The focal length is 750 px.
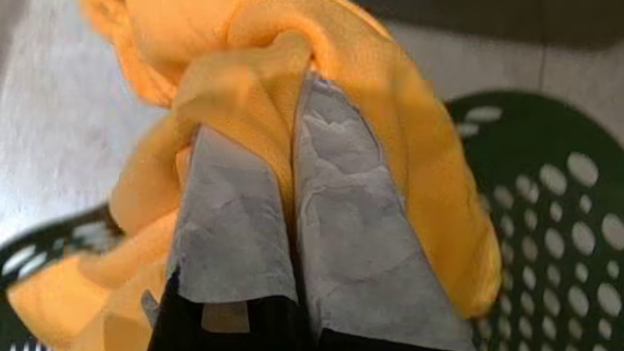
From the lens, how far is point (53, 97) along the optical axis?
2.195 feet

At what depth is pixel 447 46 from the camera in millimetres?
751

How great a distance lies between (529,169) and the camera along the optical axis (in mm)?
502

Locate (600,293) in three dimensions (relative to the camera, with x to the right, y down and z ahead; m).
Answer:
(0.174, 0.072, 0.493)

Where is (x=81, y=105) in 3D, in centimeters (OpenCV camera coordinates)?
(-21.4, -6.5, 67.3)

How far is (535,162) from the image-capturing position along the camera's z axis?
0.493 meters

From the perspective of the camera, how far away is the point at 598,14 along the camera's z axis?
67.6 centimetres

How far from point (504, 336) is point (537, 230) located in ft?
0.375

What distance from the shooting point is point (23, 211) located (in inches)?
25.53

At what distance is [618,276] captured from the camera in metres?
0.473

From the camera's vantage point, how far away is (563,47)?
2.500 feet

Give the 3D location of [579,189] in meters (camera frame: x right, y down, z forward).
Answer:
(0.160, 0.008, 0.483)

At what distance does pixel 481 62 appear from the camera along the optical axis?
756mm
